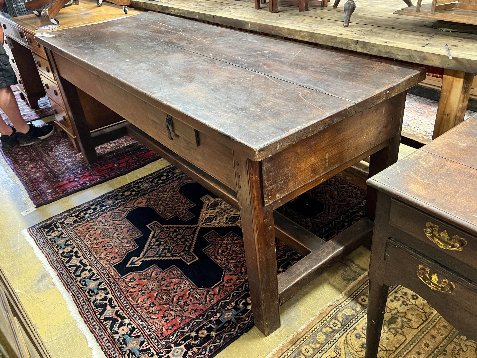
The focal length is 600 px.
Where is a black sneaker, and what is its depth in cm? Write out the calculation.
Location: (35, 134)
Opposite edges: (18, 141), (54, 127)
Size in pixels = √((54 − 18)² + (141 − 127)²) = 39 px
Physical size ≈ 25.0 cm
Distance from the camera = focal length × physical size ÷ size in pixels = 600 × 25.0 ÷ 39 = 384.6 cm
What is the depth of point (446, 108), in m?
2.119
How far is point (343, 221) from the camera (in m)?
2.706
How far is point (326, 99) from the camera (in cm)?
188.7
